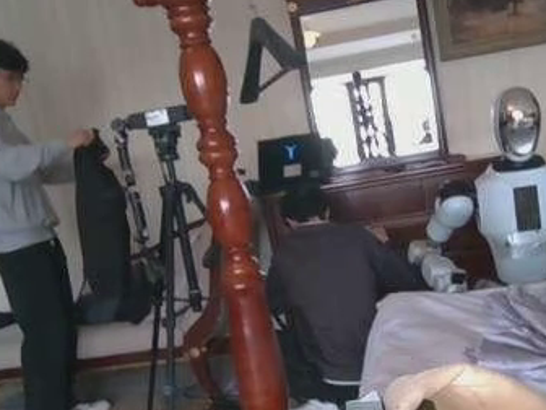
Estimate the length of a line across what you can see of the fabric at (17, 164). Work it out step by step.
Physical span ≈ 56.7 cm
Endpoints: (1, 110), (40, 241)
Apparent span = √((40 − 1)² + (241 − 110)²) = 137 px
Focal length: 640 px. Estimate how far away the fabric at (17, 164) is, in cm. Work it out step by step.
Depth = focal length × physical span ÷ apparent span = 640 × 56.7 ÷ 137 = 264.9 cm
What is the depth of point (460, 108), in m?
3.381
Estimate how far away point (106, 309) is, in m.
3.044
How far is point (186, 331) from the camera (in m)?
2.942
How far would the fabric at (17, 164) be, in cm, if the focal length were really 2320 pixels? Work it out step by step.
Depth = focal length × physical span ÷ apparent span = 2320 × 56.7 ÷ 137 = 960.2 cm
